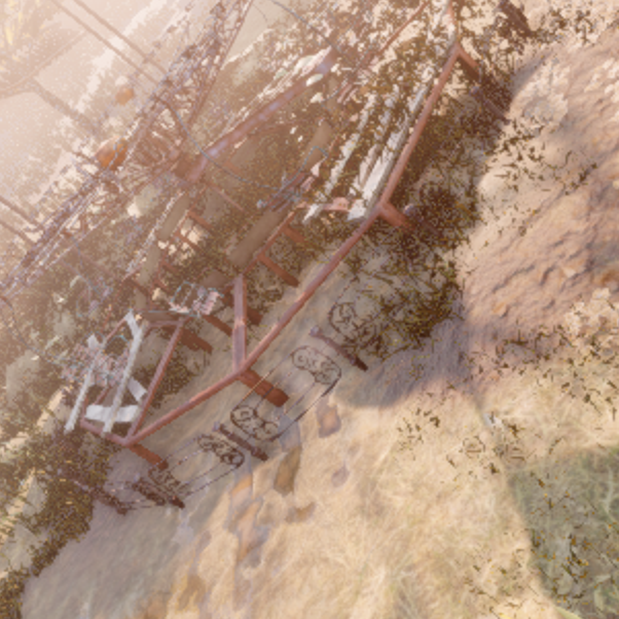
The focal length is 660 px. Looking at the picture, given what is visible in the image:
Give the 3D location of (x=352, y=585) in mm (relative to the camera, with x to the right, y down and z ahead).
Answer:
(351, 2697, 7148)

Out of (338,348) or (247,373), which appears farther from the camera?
(247,373)

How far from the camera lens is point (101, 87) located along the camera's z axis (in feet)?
154

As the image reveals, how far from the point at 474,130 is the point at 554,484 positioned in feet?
18.6

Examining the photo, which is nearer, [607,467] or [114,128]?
[607,467]

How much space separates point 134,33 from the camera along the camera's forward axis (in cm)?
4939

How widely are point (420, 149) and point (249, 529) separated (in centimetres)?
644

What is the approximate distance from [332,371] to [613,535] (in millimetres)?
4735

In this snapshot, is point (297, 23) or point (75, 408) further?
point (297, 23)

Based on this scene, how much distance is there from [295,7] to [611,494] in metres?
21.5

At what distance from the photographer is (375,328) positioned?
9.08 meters

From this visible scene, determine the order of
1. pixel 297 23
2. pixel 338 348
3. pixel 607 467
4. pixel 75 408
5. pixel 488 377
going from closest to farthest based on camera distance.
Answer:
1. pixel 607 467
2. pixel 488 377
3. pixel 338 348
4. pixel 75 408
5. pixel 297 23

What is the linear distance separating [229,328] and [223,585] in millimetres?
5220

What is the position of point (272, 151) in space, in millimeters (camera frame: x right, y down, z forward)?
(-994, -4029, 16211)

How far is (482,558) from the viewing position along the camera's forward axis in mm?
6125

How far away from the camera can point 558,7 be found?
1012 centimetres

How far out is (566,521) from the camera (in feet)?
19.0

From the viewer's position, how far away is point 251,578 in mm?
8577

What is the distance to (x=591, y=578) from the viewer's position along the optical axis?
17.9 feet

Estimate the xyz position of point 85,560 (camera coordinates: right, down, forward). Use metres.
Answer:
(-4.23, 4.58, 12.34)

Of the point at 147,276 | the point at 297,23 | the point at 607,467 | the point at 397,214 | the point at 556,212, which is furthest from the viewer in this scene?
the point at 297,23

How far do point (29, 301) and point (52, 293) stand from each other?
4329 millimetres

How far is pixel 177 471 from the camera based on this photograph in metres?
11.7
